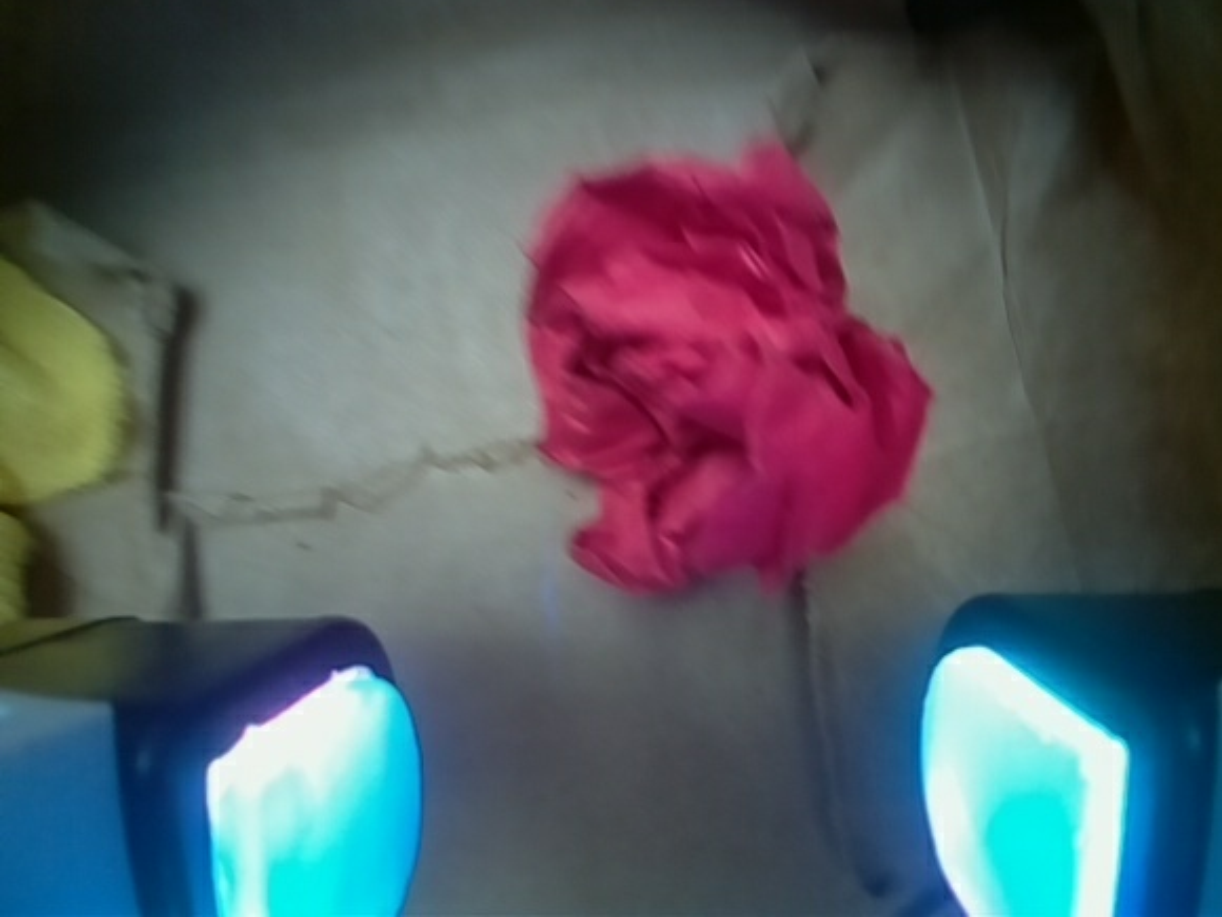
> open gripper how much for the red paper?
To grasp the red paper, the gripper must open about 50 mm.
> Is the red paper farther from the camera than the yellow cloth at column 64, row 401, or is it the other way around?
Comparing the red paper with the yellow cloth at column 64, row 401, the object at greater depth is the yellow cloth.
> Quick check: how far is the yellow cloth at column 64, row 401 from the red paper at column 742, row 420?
Going straight from the yellow cloth at column 64, row 401 to the red paper at column 742, row 420 covers 111 mm.
